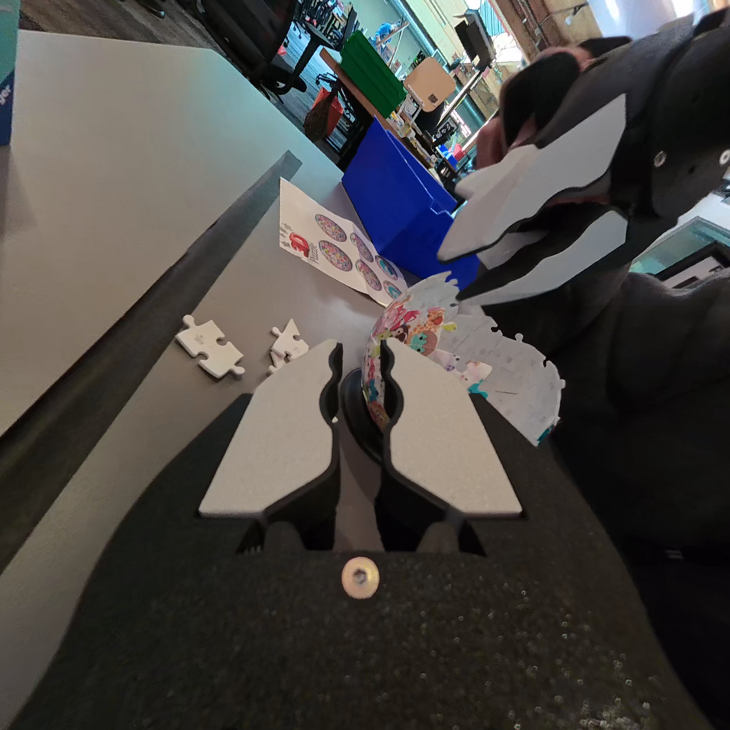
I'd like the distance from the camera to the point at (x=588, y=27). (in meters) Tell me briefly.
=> Somewhere near 4.662 m.
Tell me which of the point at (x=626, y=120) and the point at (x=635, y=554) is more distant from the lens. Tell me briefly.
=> The point at (x=635, y=554) is deeper.
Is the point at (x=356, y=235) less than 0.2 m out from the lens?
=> No
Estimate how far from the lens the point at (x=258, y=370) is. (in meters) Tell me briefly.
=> Looks like 0.186 m.
